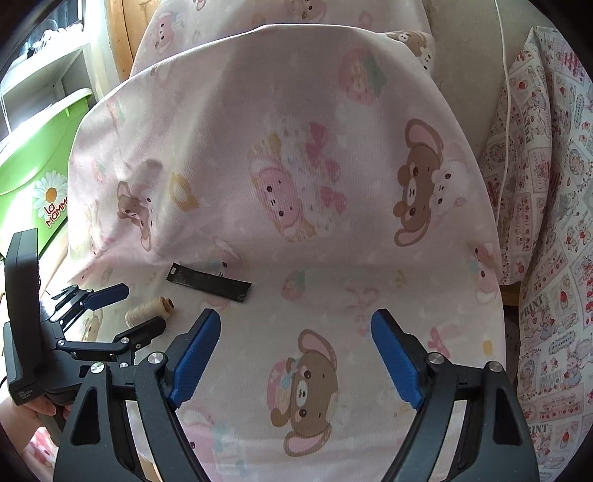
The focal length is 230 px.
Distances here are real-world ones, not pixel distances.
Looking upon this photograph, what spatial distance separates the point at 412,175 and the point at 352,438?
7.22 inches

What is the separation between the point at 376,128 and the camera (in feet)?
0.369

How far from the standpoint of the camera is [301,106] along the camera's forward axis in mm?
109

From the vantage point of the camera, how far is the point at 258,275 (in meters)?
0.212

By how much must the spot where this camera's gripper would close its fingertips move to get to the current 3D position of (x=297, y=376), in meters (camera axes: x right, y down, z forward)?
(0.000, 0.057, 0.021)

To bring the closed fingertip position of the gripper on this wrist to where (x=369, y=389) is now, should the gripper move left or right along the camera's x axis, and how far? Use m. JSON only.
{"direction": "right", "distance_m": 0.052}

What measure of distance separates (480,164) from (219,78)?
37.2 cm

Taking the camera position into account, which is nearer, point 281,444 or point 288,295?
point 281,444

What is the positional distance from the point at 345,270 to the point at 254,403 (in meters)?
0.135

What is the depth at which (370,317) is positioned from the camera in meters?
0.174

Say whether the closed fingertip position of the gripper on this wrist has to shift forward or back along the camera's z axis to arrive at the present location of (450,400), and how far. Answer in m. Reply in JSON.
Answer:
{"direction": "back", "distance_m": 0.082}

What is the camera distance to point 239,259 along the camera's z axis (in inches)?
8.39

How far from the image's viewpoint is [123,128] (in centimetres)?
13.1

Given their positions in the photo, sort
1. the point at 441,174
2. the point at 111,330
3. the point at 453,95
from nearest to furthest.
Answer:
the point at 441,174, the point at 111,330, the point at 453,95

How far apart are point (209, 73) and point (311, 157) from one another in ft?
0.272

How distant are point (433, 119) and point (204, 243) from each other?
21.3 cm

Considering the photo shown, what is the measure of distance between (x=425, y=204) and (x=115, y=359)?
0.252 metres

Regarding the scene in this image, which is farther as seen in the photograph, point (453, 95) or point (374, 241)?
point (453, 95)

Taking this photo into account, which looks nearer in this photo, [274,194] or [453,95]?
[274,194]

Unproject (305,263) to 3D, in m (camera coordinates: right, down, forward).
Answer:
(0.008, 0.012, 0.201)

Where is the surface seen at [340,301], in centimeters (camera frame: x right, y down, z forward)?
(3.7, 4.3, 18.7)

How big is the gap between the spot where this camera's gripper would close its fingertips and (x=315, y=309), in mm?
60

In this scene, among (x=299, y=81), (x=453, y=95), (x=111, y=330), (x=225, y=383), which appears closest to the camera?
(x=299, y=81)

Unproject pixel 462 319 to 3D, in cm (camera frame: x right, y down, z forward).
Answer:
(14.7, 6.1, 15.5)

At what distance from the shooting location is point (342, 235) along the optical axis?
0.173m

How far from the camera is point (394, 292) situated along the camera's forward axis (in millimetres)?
184

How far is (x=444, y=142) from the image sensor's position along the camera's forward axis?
4.35 inches
